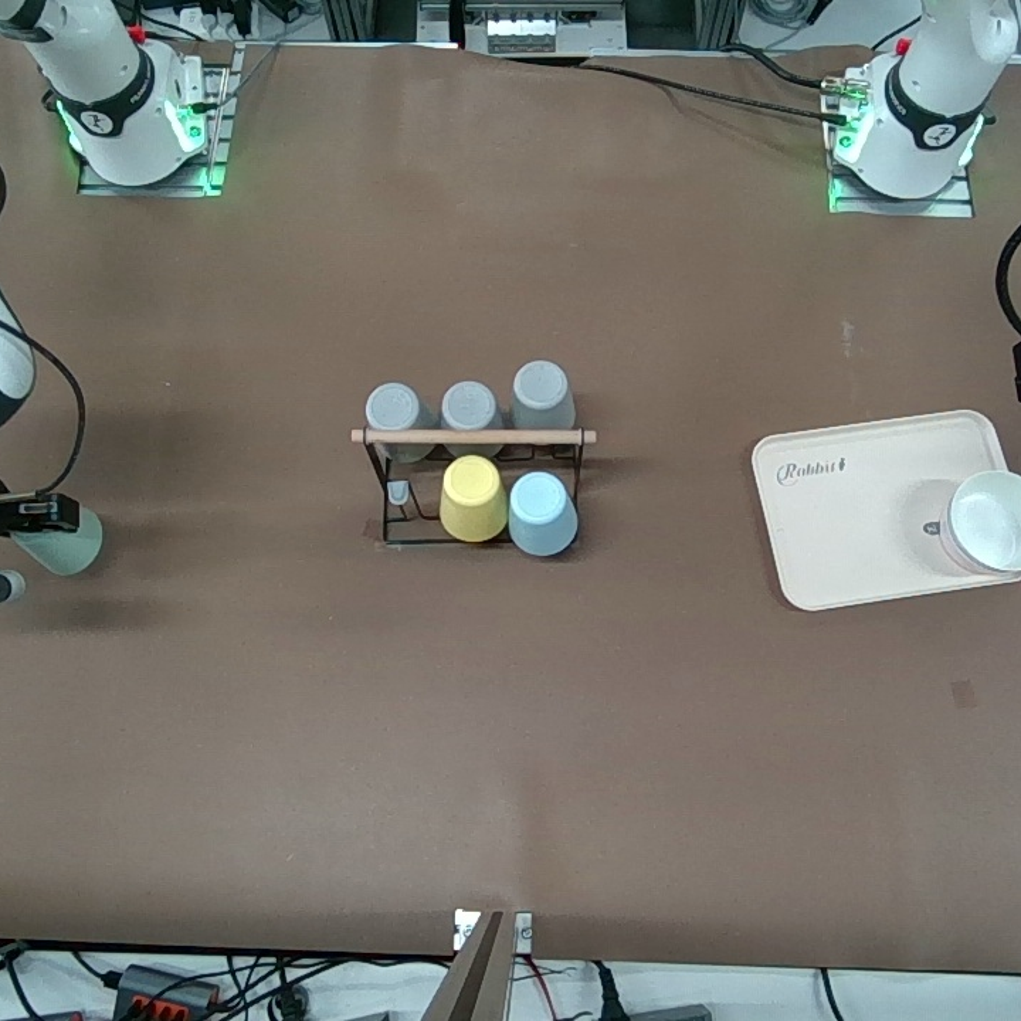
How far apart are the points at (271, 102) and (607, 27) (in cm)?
123.2
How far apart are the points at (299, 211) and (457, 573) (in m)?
0.557
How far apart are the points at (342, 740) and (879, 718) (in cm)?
60.2
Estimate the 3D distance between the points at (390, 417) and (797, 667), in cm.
53.8
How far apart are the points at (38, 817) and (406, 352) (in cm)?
68.1
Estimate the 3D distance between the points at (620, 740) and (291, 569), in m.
0.431
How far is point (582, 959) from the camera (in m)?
0.958
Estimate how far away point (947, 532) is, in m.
1.089
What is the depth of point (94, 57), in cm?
108.6
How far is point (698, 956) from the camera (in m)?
0.960
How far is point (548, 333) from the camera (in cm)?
119.8
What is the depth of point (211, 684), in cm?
105.2
